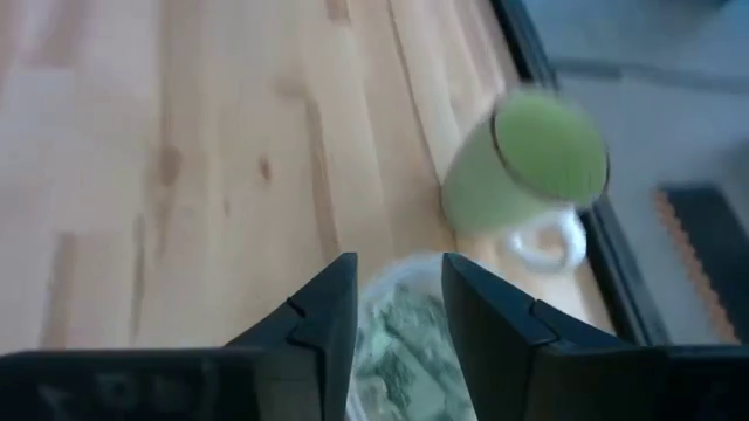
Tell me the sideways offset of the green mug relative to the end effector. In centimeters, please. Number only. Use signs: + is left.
-9
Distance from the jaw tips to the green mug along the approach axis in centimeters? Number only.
14
